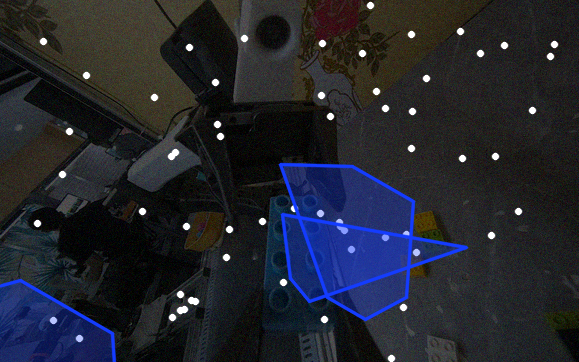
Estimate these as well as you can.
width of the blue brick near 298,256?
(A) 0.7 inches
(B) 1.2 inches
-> B
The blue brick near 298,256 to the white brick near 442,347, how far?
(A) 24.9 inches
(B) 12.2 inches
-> B
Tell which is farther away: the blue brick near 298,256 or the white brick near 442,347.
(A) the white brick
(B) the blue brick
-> A
